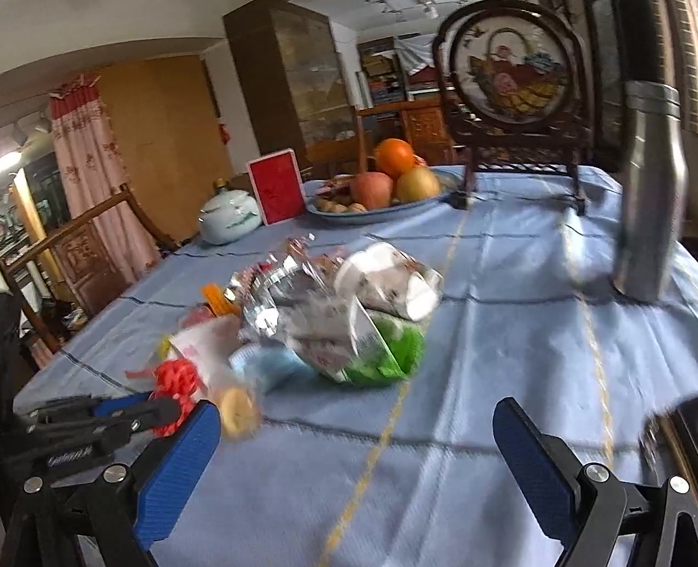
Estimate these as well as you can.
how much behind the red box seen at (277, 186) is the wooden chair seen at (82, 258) 16.3 centimeters behind.
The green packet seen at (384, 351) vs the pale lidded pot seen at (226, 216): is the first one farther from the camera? No
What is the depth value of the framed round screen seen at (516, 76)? 42.3 centimeters from the camera.
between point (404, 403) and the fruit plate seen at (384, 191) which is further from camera The fruit plate seen at (384, 191) is farther.
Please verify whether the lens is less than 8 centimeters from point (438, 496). No
